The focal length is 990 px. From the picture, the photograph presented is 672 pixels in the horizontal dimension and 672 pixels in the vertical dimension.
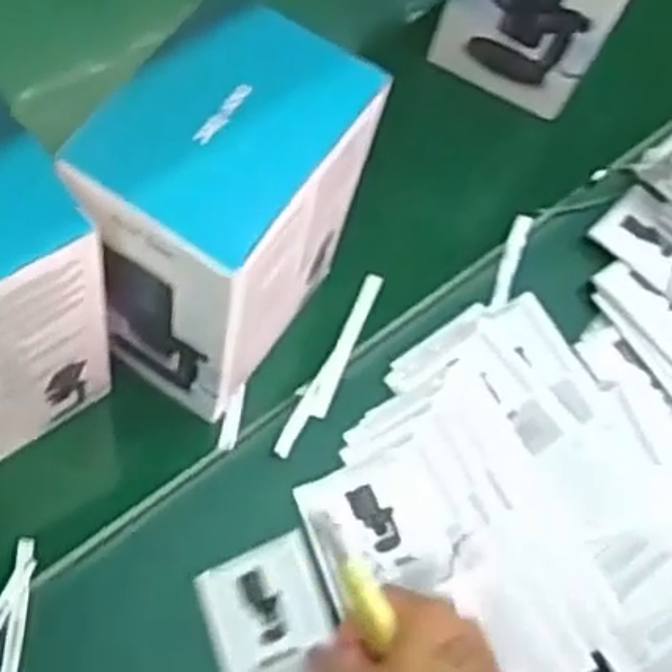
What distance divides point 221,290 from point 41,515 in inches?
14.56

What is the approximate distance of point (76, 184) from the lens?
48.6 cm

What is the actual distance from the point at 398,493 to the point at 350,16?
92.3 cm

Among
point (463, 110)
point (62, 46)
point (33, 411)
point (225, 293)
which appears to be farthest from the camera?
point (62, 46)

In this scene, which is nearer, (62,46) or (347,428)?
(347,428)

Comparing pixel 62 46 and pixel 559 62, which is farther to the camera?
pixel 62 46

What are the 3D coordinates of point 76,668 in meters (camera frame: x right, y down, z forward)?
(-0.170, 0.215, 0.646)

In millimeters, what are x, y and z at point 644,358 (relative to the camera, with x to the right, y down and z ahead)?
(213, 13, 744)

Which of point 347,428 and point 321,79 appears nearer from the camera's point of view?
point 321,79

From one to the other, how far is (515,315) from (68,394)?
306 mm

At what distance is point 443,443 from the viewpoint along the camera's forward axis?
0.67 m

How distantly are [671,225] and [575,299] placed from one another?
0.328ft

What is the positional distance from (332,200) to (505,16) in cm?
27.0

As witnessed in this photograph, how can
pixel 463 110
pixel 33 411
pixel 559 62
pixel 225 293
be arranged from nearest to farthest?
pixel 225 293, pixel 33 411, pixel 559 62, pixel 463 110

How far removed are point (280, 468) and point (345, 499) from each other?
4.6 cm

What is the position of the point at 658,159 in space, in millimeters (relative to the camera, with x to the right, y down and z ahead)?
(246, -139, 806)

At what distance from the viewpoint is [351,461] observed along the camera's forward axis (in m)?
0.68

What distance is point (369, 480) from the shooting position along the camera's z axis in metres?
0.67

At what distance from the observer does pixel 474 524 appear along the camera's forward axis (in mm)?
652

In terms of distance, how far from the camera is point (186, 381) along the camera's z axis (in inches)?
24.76

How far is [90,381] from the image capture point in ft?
2.08

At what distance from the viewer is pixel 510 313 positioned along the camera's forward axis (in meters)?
0.70

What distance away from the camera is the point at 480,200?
3.281ft
